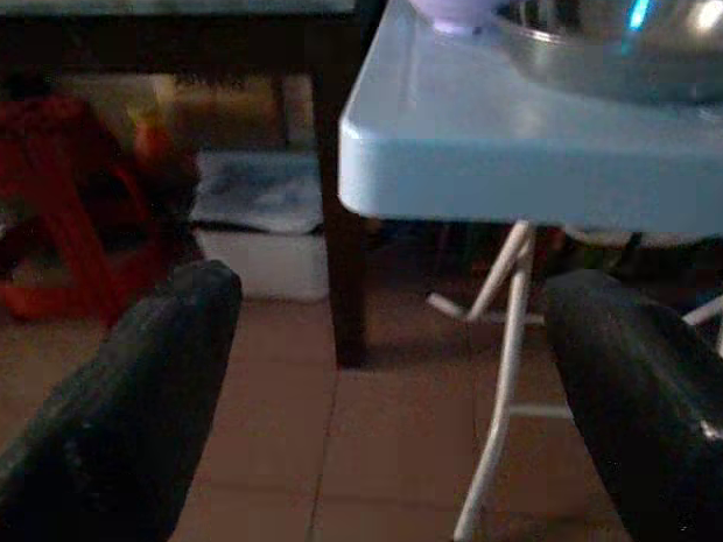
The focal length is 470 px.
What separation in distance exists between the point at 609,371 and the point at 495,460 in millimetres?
725

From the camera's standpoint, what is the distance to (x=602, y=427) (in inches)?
3.11

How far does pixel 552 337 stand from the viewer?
9.8cm

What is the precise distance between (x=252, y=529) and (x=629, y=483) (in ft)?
2.779

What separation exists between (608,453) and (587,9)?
13.53 inches

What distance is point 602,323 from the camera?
0.258ft

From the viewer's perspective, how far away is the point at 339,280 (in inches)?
34.07

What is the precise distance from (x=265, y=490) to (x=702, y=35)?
0.847m

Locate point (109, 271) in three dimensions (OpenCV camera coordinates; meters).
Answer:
(-0.561, 0.000, 1.045)

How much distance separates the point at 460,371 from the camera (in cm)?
100.2

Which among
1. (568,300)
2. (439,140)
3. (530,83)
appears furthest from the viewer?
(530,83)

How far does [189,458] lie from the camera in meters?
0.074

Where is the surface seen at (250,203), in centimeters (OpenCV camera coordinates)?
(-24.9, -15.2, 105.3)

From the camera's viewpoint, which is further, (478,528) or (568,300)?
(478,528)

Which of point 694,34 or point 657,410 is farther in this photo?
point 694,34

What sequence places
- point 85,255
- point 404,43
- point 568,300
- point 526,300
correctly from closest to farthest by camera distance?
point 568,300
point 404,43
point 526,300
point 85,255

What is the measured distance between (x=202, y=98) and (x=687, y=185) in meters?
1.111

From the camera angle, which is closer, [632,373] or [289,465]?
[632,373]

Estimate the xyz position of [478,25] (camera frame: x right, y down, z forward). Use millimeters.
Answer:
(91, -191, 363)

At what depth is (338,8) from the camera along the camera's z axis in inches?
21.73

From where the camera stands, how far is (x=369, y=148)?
0.760 feet

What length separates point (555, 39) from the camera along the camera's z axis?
243 millimetres

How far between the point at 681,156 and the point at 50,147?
100.6 cm
